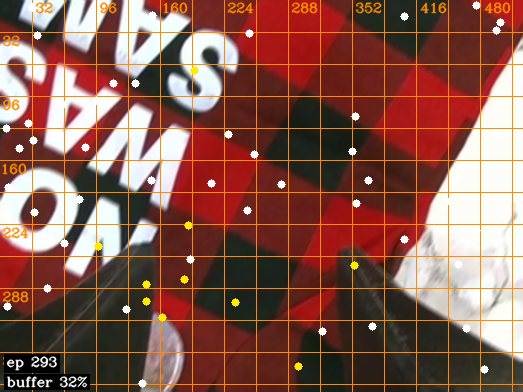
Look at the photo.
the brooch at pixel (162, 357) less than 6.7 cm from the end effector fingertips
Nope.
